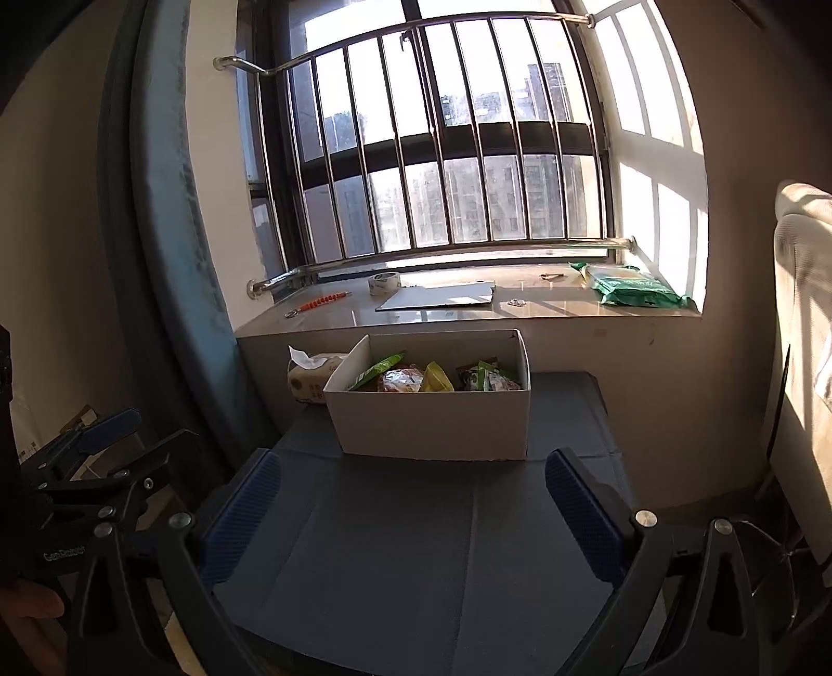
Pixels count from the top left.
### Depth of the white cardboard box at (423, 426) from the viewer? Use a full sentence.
The white cardboard box at (423, 426) lies at roughly 42.5 centimetres from the camera.

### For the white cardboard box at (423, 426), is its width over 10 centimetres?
Yes

